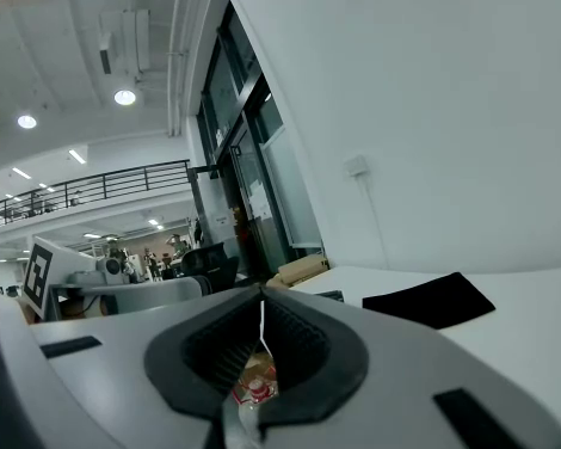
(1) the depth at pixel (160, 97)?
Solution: around 360.8 centimetres
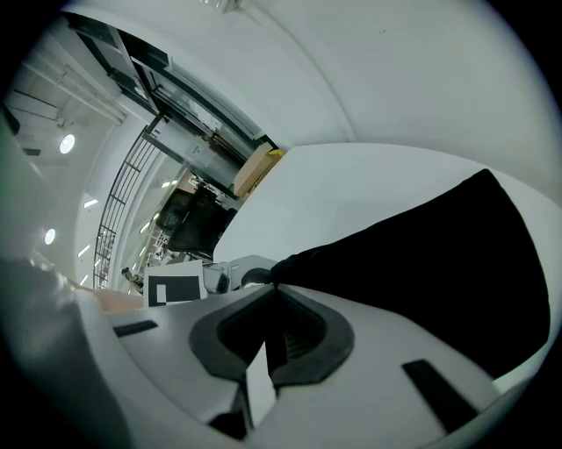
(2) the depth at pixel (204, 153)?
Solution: around 247.1 centimetres
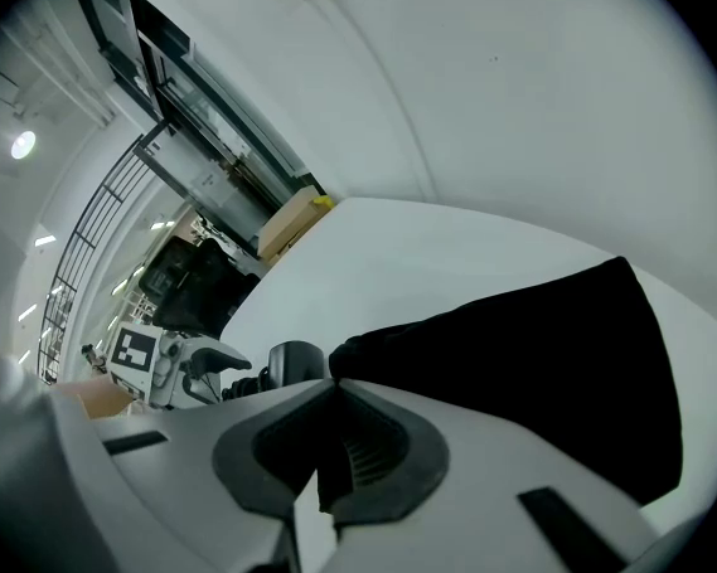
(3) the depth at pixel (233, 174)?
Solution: around 221.5 centimetres
